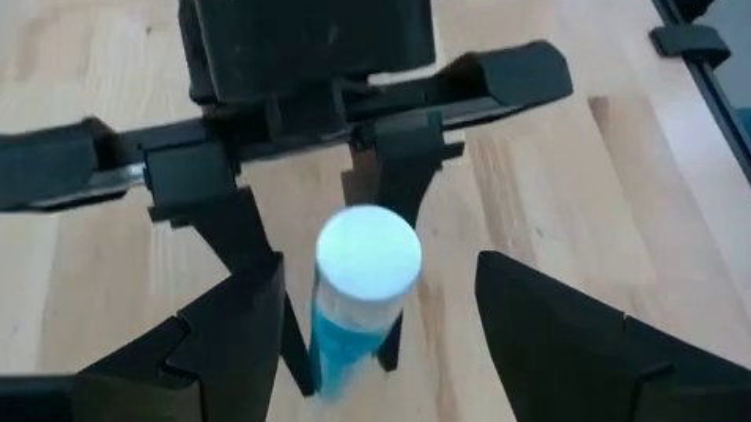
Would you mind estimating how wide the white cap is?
2.2 cm.
